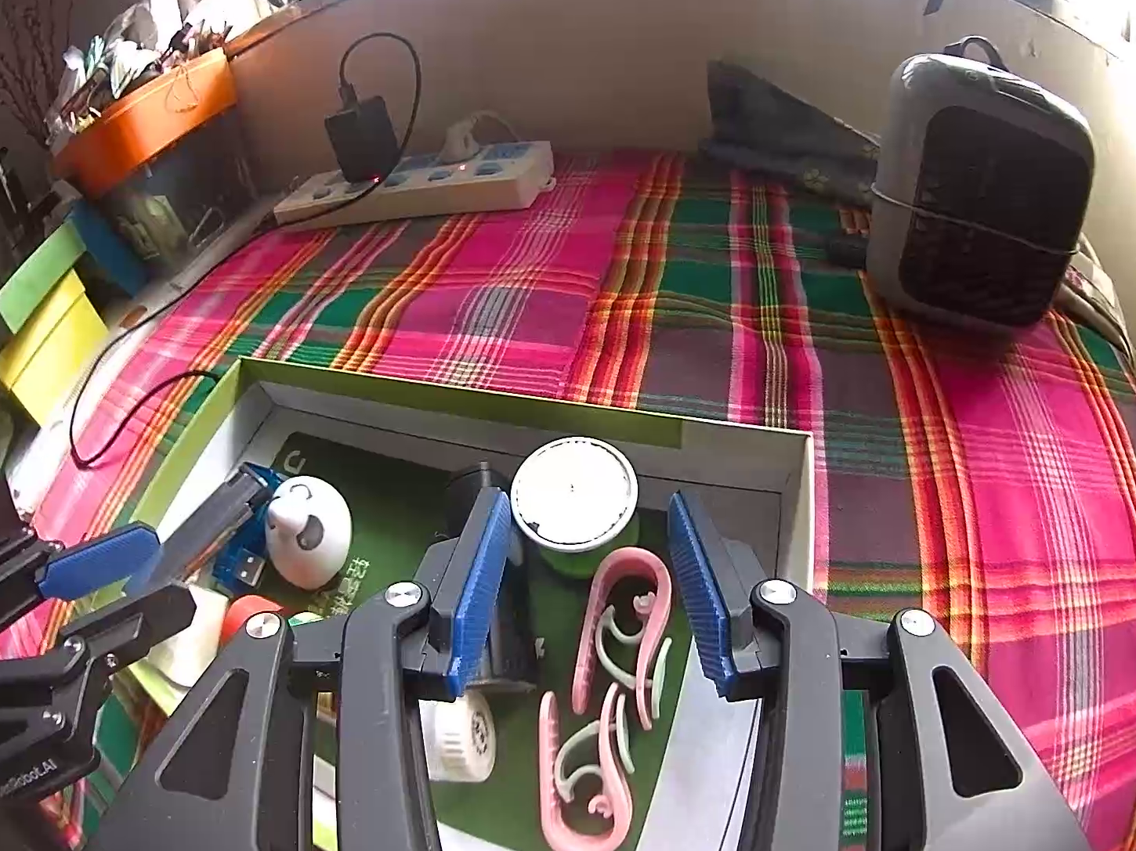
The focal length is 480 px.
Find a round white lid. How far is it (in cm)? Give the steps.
Location: (572, 492)
Edges: (530, 538), (617, 450)
Span in pixels = √((617 - 530)² + (538 - 450)²) = 124 px
Physical span ≈ 3.4 cm
Distance = focal length × physical span / span in pixels = 480 × 3.4 / 124 = 13.2 cm
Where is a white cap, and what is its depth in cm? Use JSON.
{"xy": [459, 733], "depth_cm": 9.1}
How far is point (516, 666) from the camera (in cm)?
10.6
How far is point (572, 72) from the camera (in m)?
0.337
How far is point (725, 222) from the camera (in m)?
0.281
